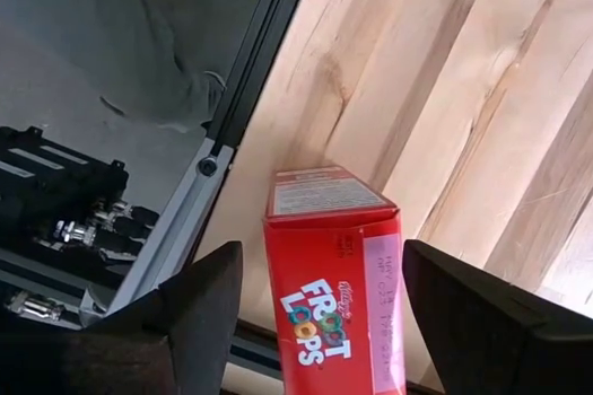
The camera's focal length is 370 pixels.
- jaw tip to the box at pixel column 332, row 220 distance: 1.1 cm
